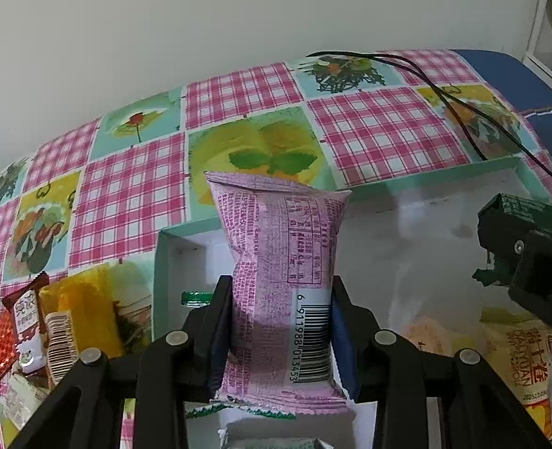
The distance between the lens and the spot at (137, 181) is 24 cm.
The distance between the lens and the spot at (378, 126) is 23 cm.
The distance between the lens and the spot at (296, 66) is 30 cm.
